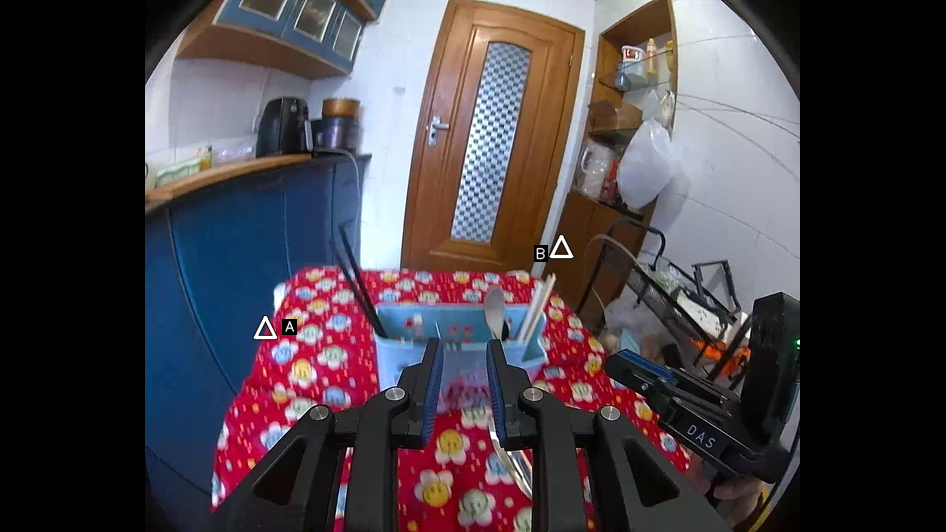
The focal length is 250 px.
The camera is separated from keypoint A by 66.7 centimetres.
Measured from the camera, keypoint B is 130.9 centimetres away.
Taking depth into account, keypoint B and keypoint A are 142.2 centimetres apart.
